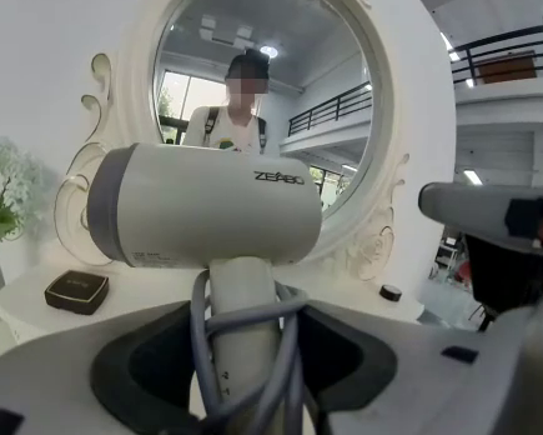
Input: Distance, the surface at (149, 58) to the surface at (140, 213)? No need to be exact.
Output: It comes to 25 centimeters.
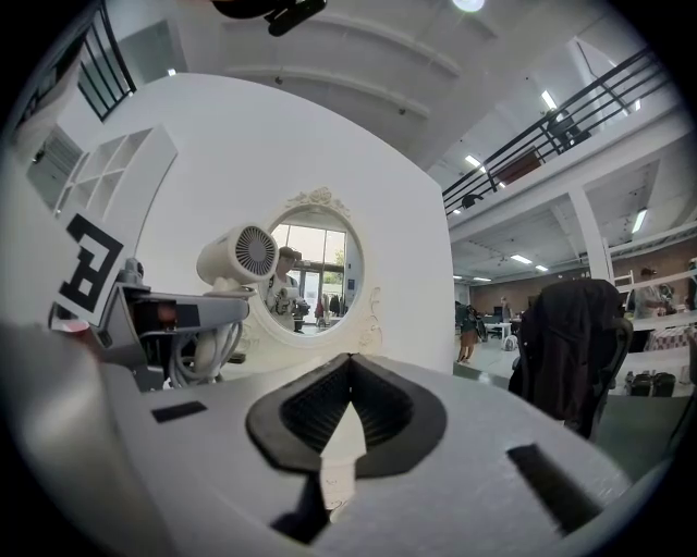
Input: Distance, the dryer at (235, 258) to the surface at (393, 410)? No need to be exact.
Output: It comes to 19 centimeters.
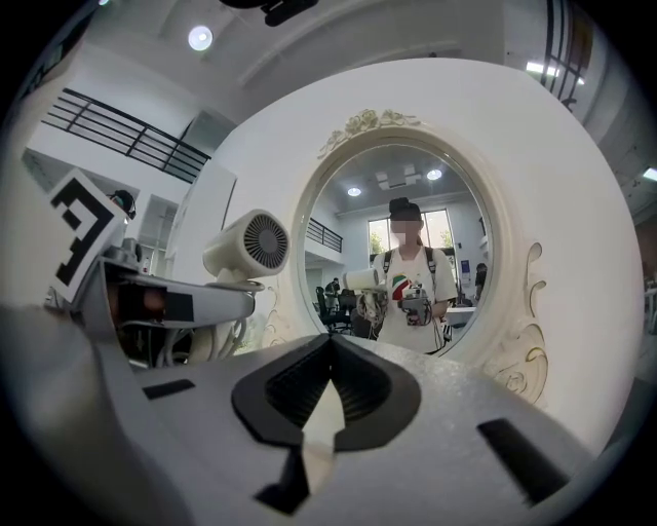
Input: Distance, the surface at (399, 175) to the hair dryer at (246, 247)? No need to be exact.
Output: It comes to 40 centimeters.
